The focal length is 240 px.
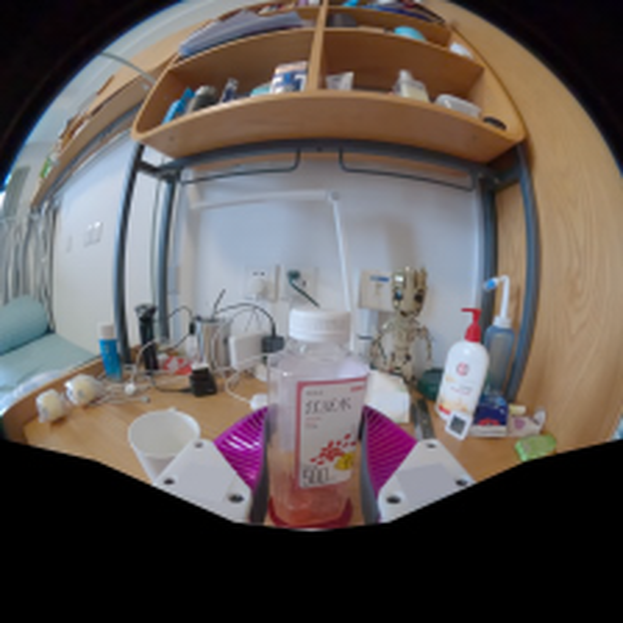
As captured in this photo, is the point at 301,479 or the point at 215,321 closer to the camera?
the point at 301,479

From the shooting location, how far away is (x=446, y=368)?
362mm

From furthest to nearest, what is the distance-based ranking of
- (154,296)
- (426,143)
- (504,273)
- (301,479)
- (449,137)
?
(154,296) → (504,273) → (426,143) → (449,137) → (301,479)

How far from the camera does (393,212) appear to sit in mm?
515

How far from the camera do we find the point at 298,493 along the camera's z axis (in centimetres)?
11.8

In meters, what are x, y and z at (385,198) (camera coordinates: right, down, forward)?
(0.171, -0.262, 0.511)

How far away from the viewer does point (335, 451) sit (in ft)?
0.384

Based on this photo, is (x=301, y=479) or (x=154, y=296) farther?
(x=154, y=296)

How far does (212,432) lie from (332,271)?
1.357 feet

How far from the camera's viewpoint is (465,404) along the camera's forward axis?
1.043 feet

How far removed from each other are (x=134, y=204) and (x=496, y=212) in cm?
108.4

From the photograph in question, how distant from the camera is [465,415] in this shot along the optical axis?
0.957 ft

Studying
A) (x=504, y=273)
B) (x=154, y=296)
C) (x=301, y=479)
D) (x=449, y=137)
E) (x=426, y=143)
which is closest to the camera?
(x=301, y=479)

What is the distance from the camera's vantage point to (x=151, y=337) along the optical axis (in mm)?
433

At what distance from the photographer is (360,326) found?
550 mm

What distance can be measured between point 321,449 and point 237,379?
0.412 metres

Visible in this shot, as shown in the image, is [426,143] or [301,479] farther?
[426,143]

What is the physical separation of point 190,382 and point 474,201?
77.9 centimetres

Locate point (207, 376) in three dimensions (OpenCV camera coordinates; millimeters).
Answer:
(-193, 121, 406)

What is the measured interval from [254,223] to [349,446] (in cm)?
54.6

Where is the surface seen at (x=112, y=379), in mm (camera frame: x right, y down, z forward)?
(-411, 142, 353)

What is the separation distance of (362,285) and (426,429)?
308mm

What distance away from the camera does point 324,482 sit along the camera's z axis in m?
0.119
